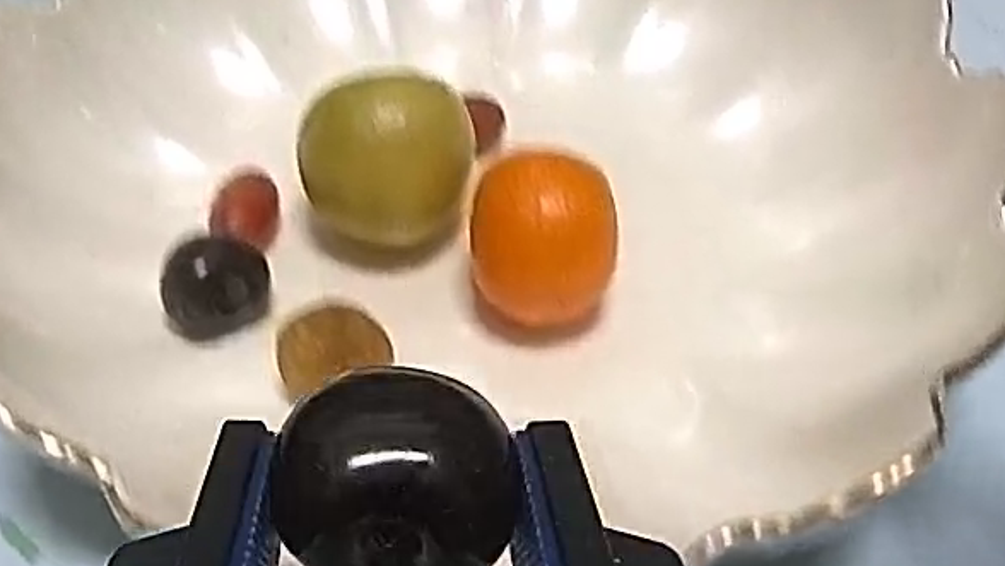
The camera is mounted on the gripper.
Question: From the camera's viewpoint, would 'go right of the green fruit located at (382, 137)' be a good hint for finding the orange located at (542, 206)?
Answer: yes

Question: To put the white scalloped bowl located at (799, 153) dead centre, is aiming the camera a bit more to the left the correct fix?
Answer: no

Question: Trading the positions of the orange located at (542, 206) and the green fruit located at (382, 137), which of them, the orange located at (542, 206) or the green fruit located at (382, 137), moves to the right?
Answer: the green fruit

